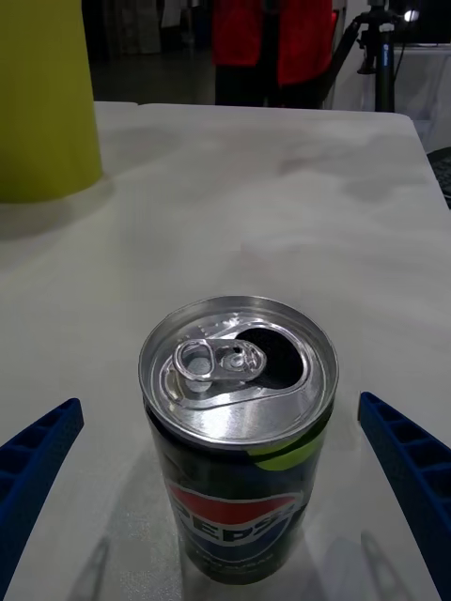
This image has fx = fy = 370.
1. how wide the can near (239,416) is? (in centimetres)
Around 4.7 cm
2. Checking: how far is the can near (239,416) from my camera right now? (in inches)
Around 3.4 in
